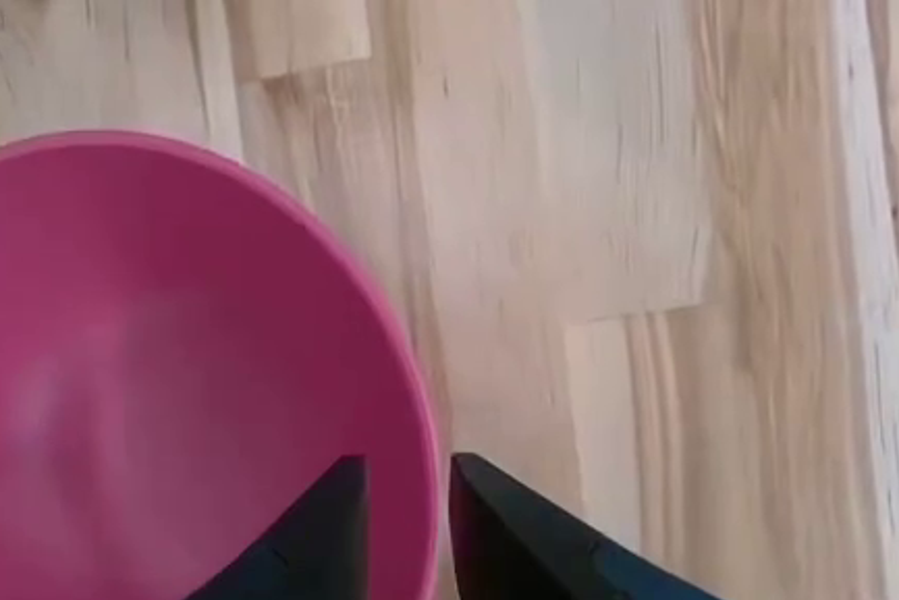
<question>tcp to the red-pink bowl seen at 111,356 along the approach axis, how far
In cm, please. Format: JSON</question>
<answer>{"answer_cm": 9.4}</answer>
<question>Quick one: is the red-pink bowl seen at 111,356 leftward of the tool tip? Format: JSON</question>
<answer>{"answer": true}</answer>
